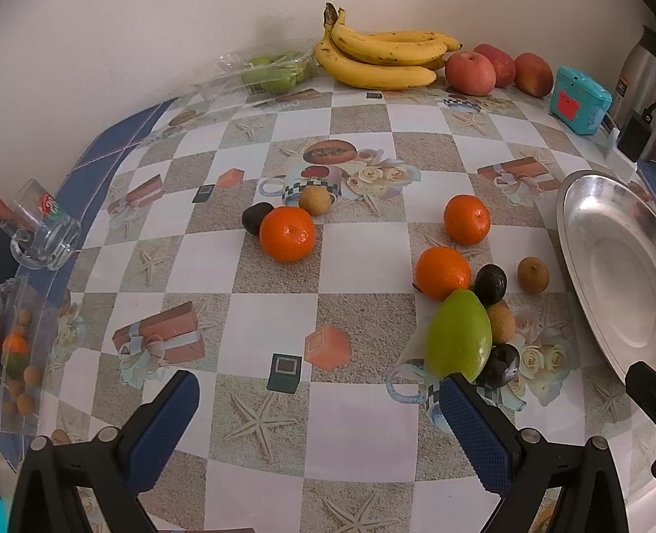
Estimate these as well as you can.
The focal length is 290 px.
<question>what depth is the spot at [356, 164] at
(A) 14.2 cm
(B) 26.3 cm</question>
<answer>(B)</answer>
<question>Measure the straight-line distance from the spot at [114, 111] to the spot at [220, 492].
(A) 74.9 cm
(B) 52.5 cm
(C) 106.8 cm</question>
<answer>(A)</answer>
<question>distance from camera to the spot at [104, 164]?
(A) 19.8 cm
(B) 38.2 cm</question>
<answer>(B)</answer>
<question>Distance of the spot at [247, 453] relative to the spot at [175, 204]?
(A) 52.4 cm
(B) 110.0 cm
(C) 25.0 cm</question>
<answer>(C)</answer>
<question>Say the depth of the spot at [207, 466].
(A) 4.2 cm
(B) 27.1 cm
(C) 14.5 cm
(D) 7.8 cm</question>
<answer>(C)</answer>
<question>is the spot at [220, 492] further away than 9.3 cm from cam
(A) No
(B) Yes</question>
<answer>(B)</answer>
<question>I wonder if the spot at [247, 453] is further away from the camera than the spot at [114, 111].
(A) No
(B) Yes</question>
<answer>(A)</answer>
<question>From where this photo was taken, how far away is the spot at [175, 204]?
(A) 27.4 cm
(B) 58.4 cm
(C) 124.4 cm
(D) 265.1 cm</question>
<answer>(A)</answer>
